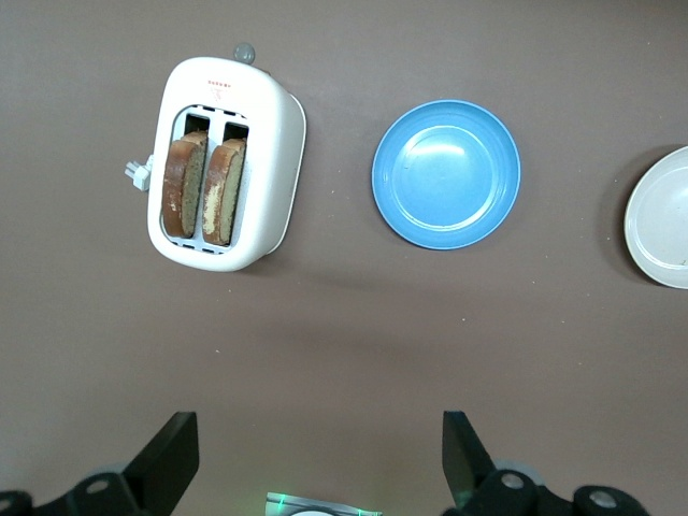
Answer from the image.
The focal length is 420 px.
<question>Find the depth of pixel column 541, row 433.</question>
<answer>About 65.1 cm.</answer>
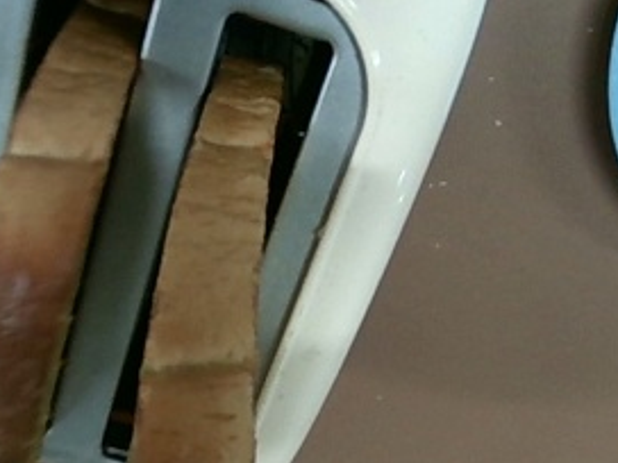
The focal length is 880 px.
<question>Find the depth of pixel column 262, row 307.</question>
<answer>About 22.4 cm.</answer>
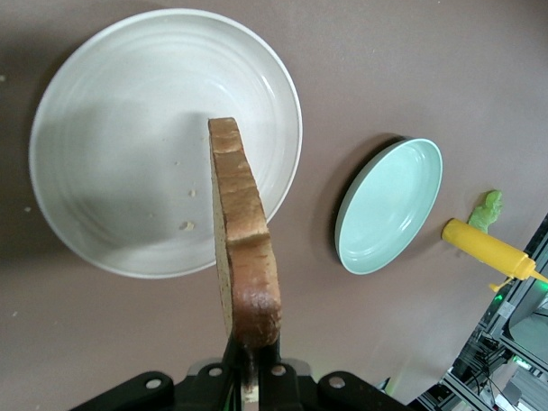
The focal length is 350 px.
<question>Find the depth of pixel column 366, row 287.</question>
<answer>About 58.2 cm.</answer>
